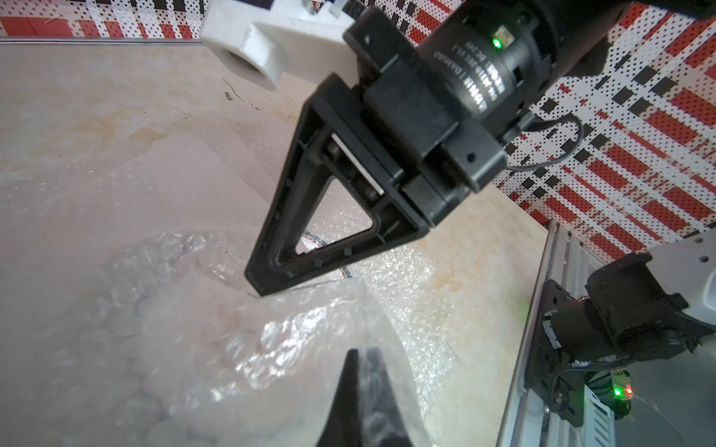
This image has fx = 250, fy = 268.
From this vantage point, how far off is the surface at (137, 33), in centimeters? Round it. I'd say 44 centimeters.
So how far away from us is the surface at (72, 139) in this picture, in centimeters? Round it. Roughly 28 centimeters.
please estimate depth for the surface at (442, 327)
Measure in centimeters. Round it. It's roughly 30 centimeters from the lens.
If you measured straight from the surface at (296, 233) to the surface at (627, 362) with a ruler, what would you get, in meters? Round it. About 0.38 meters.
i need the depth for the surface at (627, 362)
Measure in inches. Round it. 11 inches or so.
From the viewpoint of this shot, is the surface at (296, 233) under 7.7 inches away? Yep
